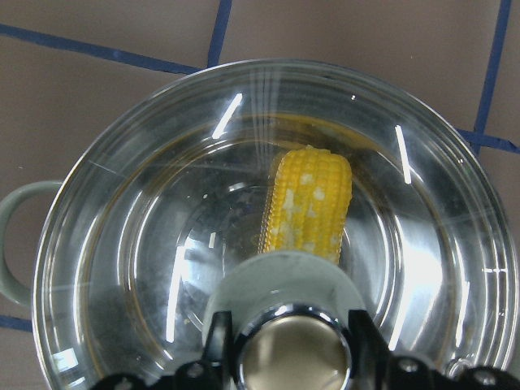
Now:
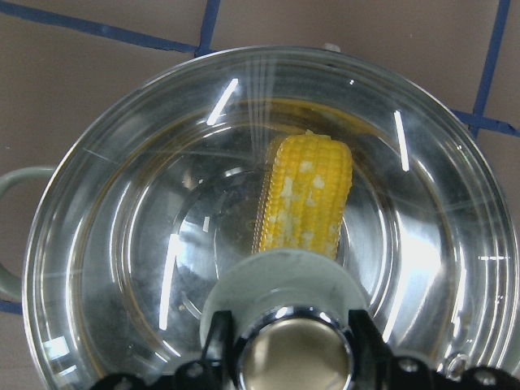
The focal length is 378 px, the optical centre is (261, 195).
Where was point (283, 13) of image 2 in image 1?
[287, 37]
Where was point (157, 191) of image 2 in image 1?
[164, 209]
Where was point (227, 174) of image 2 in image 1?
[230, 189]
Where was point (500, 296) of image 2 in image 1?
[500, 311]
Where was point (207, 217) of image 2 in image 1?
[213, 233]
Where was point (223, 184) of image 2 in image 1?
[228, 199]
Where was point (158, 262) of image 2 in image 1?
[165, 279]
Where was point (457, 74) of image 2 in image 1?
[457, 93]
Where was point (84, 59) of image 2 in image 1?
[96, 82]
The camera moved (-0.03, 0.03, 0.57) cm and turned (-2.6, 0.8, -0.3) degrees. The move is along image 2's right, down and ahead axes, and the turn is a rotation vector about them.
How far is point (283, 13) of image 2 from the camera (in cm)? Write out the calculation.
Match in image 1: (287, 37)
Lens distortion: small
With the camera's turn undone = (287, 37) rotated by (2.6, -0.8, 0.3) degrees = (283, 17)
Shift in y = 17 - 13 = 4 px, too small to triangulate
Depth: about 30.5 cm
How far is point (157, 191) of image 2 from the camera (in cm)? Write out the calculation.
Match in image 1: (164, 209)
Lens distortion: small
With the camera's turn undone = (164, 209) rotated by (2.6, -0.8, 0.3) degrees = (158, 191)
Shift in x = 158 - 157 = 1 px, too small to triangulate
Depth: about 24.8 cm
